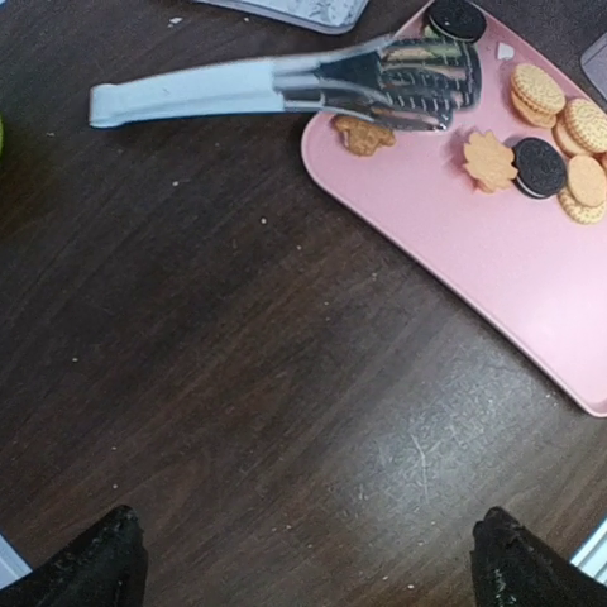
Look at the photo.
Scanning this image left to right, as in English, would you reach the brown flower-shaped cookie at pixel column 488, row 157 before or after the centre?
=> After
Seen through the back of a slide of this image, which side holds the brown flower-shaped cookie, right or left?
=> Left
